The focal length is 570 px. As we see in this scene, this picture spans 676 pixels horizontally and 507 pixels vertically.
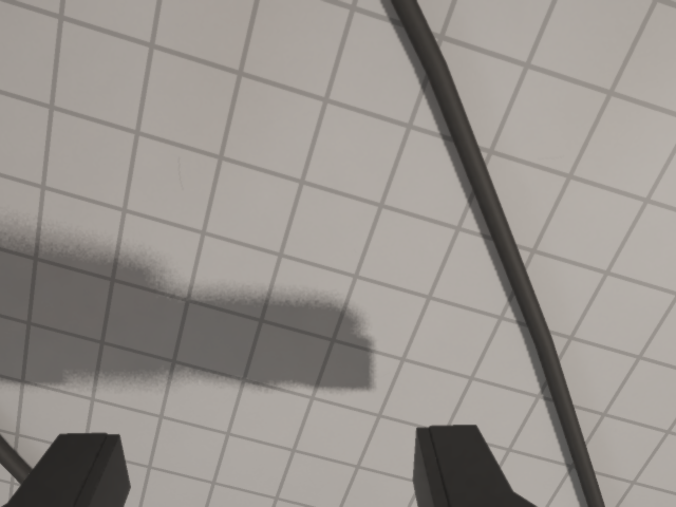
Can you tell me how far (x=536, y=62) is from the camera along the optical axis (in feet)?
0.334

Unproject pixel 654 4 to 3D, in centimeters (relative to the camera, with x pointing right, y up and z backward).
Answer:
(5.3, 4.2, -9.8)

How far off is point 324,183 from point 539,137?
4.1 cm

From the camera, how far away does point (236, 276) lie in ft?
0.391

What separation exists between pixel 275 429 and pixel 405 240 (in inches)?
2.20

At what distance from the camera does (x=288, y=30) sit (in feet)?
0.328

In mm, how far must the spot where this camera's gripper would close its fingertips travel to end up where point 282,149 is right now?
58

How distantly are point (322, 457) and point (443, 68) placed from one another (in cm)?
9.3

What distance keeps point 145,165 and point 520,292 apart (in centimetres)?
7.8

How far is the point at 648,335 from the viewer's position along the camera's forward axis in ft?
0.405

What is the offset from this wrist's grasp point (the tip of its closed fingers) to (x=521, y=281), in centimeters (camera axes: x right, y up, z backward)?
(4.9, 3.2, -0.7)

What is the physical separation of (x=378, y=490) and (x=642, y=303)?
75 mm

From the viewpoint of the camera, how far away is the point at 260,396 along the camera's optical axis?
0.430 ft

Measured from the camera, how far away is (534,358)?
4.97 inches

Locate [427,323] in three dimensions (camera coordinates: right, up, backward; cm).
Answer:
(1.9, -1.5, -12.3)

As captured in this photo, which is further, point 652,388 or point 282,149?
point 652,388

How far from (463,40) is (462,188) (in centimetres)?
2.7

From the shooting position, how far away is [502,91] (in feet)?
0.341

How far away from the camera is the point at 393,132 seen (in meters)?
0.107

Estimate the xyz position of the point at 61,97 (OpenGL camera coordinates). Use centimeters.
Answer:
(-5.1, 2.9, -10.5)

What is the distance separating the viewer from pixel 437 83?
0.328ft
